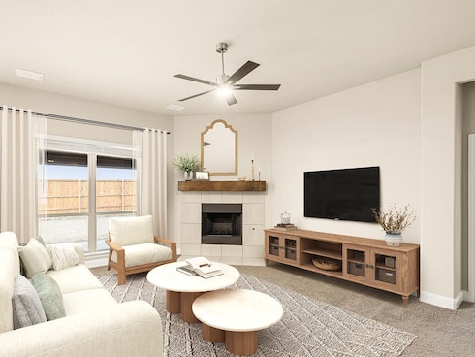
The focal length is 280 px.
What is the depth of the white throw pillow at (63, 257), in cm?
293.6
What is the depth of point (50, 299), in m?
1.59
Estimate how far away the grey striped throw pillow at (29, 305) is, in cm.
129.9
